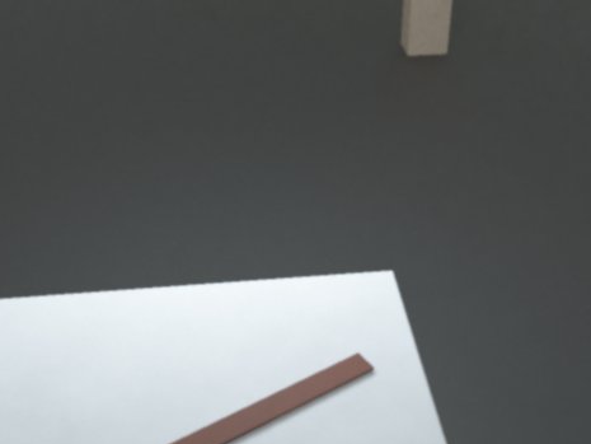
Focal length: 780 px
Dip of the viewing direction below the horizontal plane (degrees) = 34
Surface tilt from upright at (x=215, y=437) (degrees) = 89
